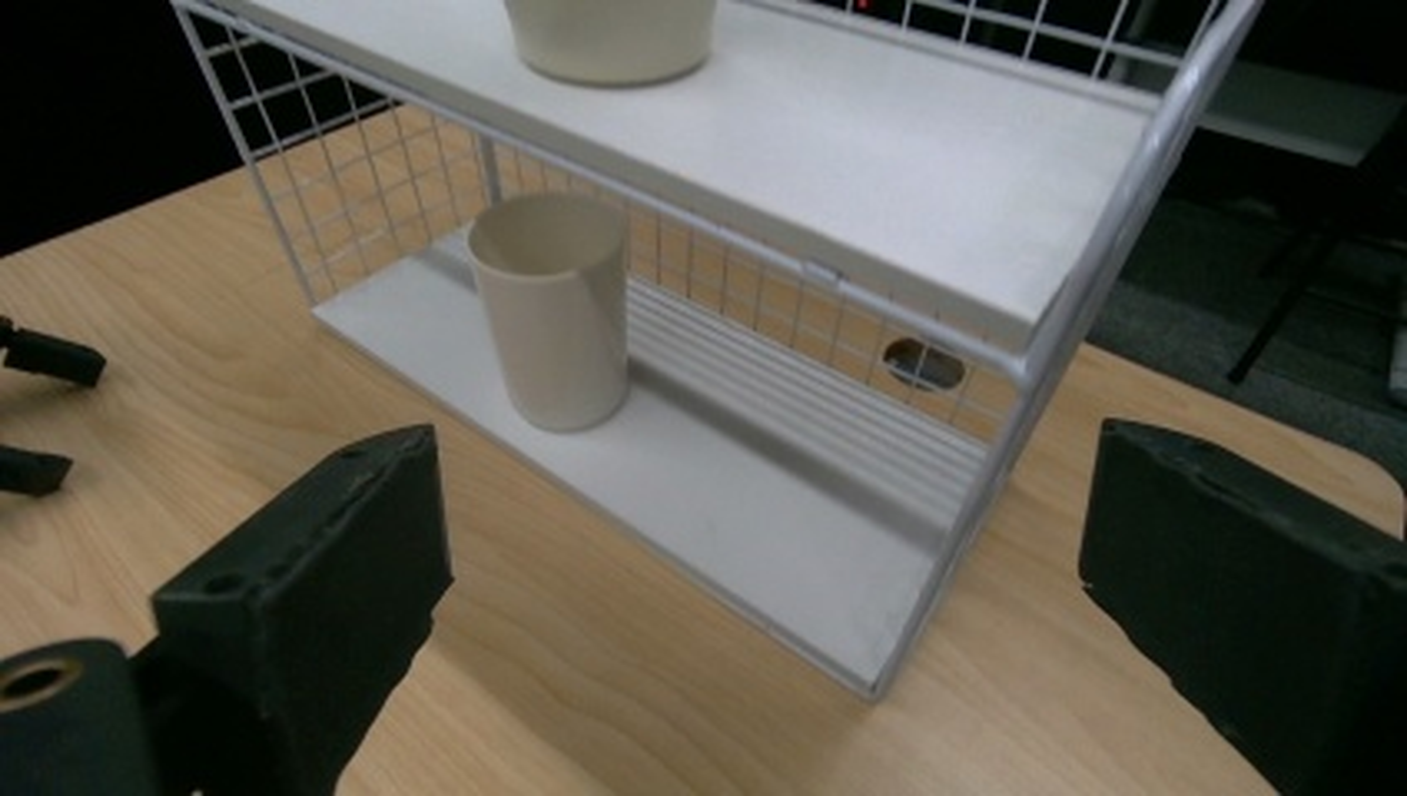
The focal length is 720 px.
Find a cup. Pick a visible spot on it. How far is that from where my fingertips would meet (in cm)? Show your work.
Where the fingertips would meet: at (759, 439), depth ≈ 11.2 cm
Cup: at (549, 237), depth ≈ 35.9 cm
Ahead = object depth - fingertip depth = 35.9 - 11.2 = 24.7 cm
Right of the fingertips ≈ -8.5 cm
Down from the fingertips ≈ -8.6 cm
Distance = √(ahead² + right² + down²) = √(24.7² + (-8.5)² + (-8.6)²) = 27.5 cm
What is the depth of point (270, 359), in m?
0.43
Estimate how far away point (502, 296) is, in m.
0.31
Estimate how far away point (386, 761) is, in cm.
28.0
